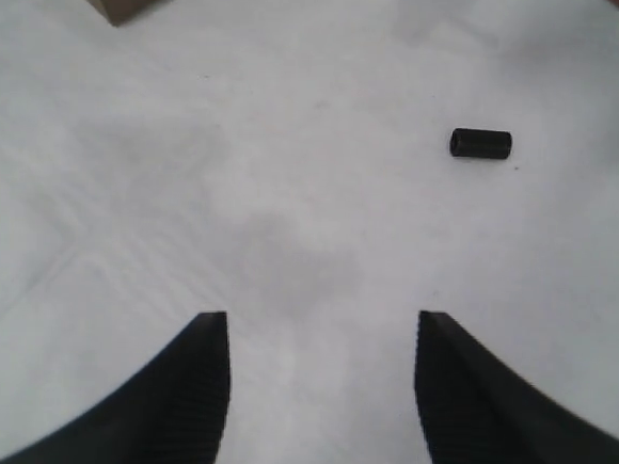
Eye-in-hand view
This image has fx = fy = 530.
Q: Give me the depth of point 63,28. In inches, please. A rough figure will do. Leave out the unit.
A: 13
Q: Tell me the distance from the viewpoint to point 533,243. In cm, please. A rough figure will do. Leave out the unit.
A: 32
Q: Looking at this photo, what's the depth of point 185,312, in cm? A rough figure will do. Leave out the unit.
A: 30
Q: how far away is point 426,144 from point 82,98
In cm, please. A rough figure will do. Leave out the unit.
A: 22
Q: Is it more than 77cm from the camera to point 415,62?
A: No
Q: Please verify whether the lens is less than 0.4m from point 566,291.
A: Yes
